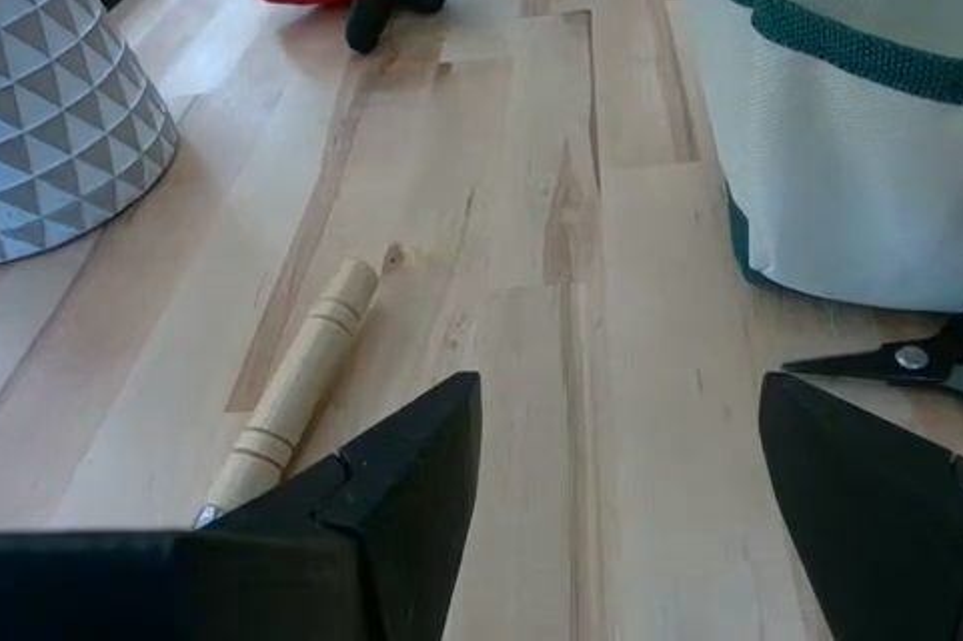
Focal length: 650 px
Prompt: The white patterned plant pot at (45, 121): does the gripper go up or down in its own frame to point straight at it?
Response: up

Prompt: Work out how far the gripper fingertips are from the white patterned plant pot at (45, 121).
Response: about 28.6 cm

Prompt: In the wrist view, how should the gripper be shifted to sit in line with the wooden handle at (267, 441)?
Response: left 9.9 cm and down 5.4 cm

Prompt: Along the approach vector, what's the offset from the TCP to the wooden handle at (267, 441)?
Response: about 6.8 cm

